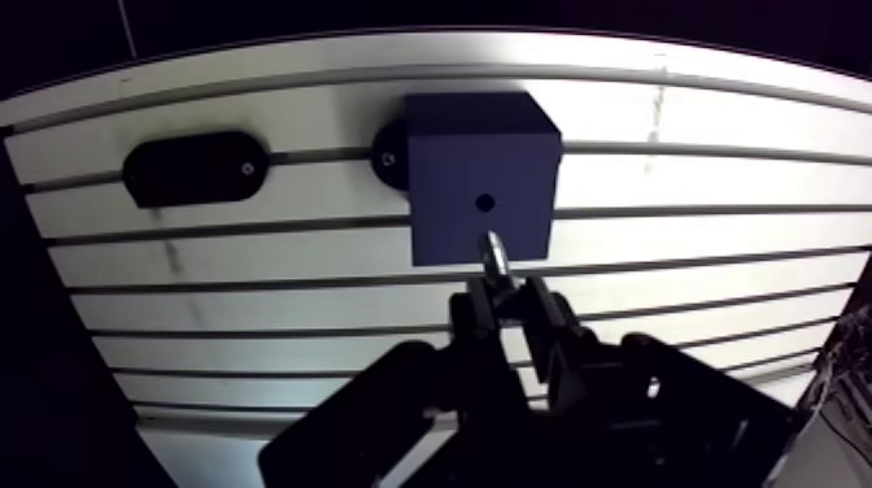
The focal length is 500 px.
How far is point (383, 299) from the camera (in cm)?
37.0
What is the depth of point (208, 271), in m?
0.350
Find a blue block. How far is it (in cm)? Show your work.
Pixel: (454, 148)
Edges: (408, 180), (555, 175)
Span in pixels = sqrt((555 - 408)^2 + (180 - 175)^2) = 147 px
Physical span ≈ 7.3 cm
Distance = focal length * physical span / span in pixels = 500 * 7.3 / 147 = 24.8 cm
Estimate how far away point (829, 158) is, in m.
0.315
